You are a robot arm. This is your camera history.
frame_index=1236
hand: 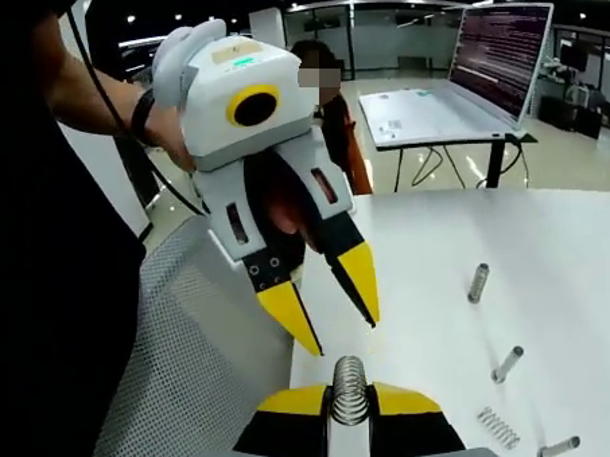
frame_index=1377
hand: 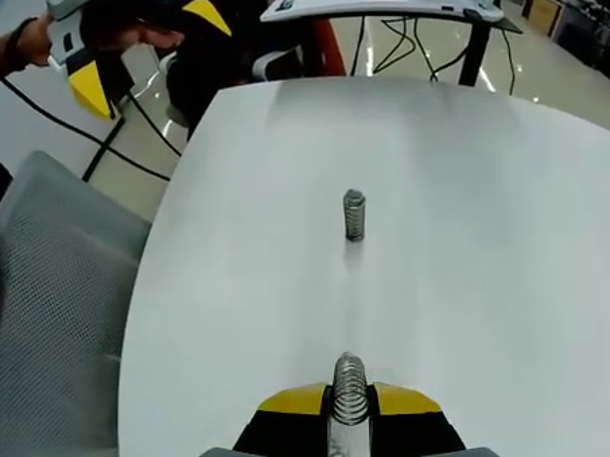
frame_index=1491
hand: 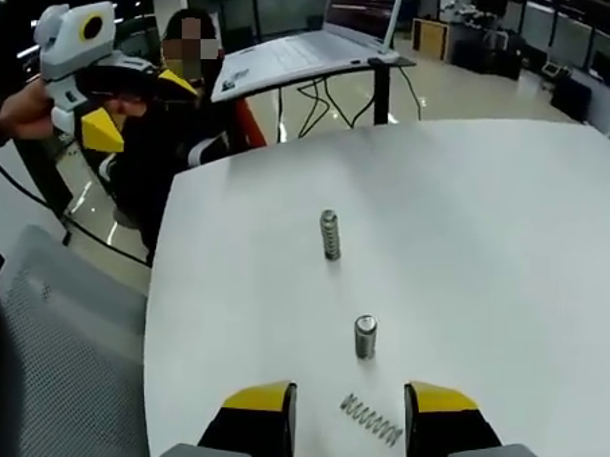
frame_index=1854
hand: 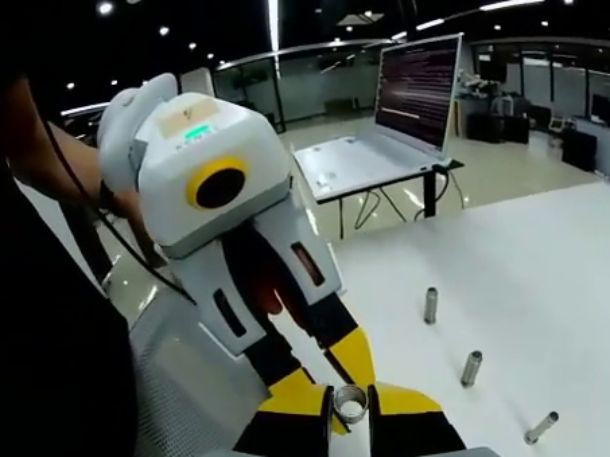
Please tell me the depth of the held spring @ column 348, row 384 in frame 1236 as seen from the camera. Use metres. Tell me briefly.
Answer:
0.11 m or so.
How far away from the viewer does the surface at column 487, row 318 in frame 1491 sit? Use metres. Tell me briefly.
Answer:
Around 0.21 m.
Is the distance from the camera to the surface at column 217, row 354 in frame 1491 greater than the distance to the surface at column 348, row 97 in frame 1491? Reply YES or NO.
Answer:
NO.
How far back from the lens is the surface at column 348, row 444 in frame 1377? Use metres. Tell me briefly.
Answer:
It's about 0.16 m away.
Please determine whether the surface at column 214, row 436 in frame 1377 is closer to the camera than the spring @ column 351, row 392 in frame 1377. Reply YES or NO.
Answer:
NO.
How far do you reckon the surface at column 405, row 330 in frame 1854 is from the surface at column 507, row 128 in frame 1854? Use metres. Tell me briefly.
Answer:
~5.14 m
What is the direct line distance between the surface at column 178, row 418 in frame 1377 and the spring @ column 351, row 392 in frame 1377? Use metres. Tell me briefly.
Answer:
Estimated: 0.18 m.
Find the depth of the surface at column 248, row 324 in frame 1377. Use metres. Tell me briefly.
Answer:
Around 0.22 m.
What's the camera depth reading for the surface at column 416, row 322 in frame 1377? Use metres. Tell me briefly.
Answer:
It's 0.20 m away.
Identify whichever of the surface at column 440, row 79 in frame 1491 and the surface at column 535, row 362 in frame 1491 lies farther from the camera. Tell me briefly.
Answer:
That would be the surface at column 440, row 79 in frame 1491.
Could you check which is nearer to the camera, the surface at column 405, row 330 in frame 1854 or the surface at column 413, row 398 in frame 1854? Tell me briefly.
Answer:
Looks like the surface at column 413, row 398 in frame 1854.
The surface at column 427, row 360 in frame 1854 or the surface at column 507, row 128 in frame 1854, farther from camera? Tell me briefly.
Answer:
The surface at column 507, row 128 in frame 1854 is farther.
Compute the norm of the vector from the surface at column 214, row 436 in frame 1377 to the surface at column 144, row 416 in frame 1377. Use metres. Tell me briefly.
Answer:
Approximately 0.08 m.
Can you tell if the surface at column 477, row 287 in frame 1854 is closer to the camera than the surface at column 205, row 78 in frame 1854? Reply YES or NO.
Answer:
YES.
